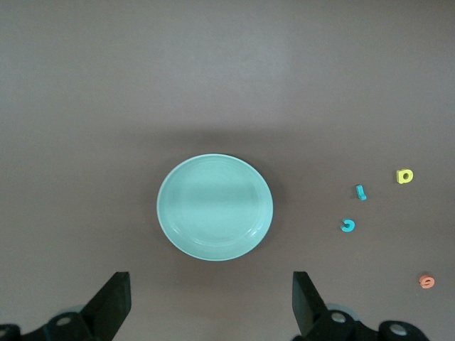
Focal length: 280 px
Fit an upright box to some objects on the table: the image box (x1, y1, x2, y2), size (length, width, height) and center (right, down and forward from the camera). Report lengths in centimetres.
1. turquoise plate: [157, 153, 273, 261]; [19.1, 19.1, 2.2]; [-2.1, 6.5, 48.3] cm

